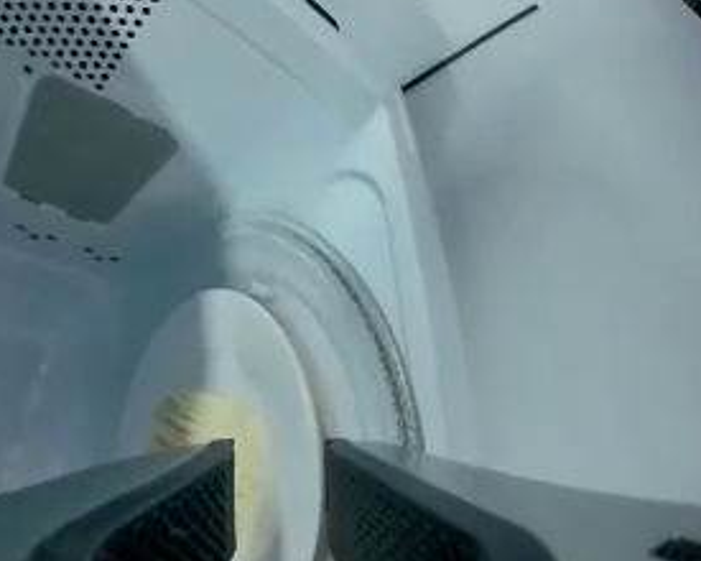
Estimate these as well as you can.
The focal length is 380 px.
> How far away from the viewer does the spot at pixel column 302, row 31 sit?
~123 mm
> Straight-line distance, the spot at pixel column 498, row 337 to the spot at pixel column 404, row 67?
~136 mm
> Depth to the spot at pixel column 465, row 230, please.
~167 mm
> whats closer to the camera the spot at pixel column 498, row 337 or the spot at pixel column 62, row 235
The spot at pixel column 498, row 337
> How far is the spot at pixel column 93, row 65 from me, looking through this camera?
~116 mm
